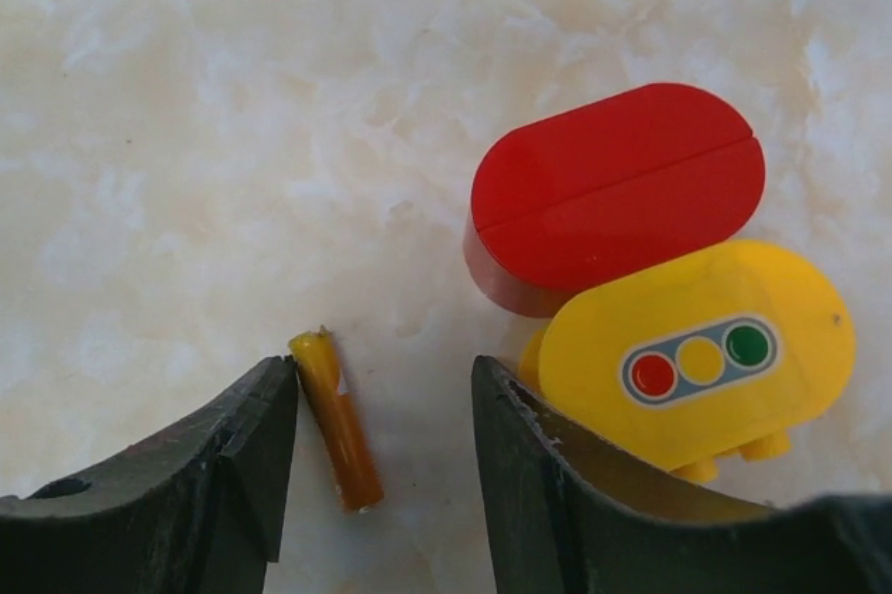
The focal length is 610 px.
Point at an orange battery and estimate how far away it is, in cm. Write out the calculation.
Location: (322, 377)
Edges: (307, 333), (367, 509)
Apparent size = √((367 - 307)² + (509 - 333)²) = 186 px
Physical size ≈ 4.2 cm
Depth = focal length × physical size / apparent size = 610 × 4.2 / 186 = 13.8 cm
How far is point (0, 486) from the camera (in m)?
0.15
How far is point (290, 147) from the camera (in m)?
0.17
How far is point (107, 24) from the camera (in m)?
0.18
